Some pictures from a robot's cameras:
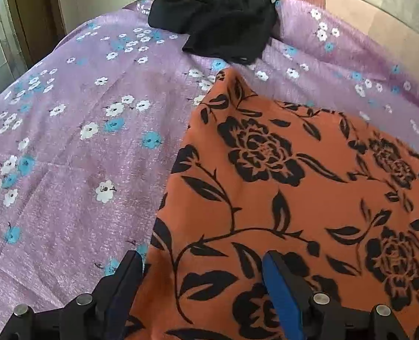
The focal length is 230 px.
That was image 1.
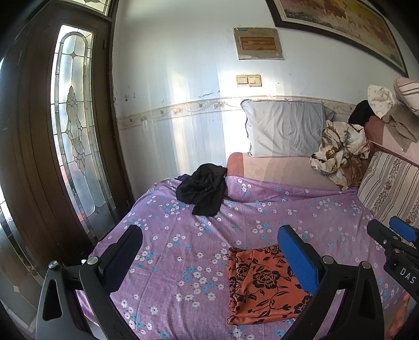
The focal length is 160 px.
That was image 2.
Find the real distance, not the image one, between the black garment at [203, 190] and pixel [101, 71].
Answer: 46.9 inches
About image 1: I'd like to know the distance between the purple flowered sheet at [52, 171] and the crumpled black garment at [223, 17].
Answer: 14.4 inches
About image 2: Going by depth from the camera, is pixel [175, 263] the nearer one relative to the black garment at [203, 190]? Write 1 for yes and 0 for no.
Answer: 1
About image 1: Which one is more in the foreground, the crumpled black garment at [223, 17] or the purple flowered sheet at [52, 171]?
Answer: the purple flowered sheet
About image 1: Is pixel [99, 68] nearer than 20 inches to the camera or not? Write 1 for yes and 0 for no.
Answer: 1
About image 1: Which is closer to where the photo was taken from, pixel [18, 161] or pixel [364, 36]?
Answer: pixel [18, 161]
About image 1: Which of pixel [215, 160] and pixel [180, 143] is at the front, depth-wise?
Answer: pixel [215, 160]
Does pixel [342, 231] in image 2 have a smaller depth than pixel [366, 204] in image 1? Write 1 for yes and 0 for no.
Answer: 0
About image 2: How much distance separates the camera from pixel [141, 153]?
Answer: 49.0 inches
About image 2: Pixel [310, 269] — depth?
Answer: 2.4 inches
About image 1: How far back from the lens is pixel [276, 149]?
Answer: 7.5 inches
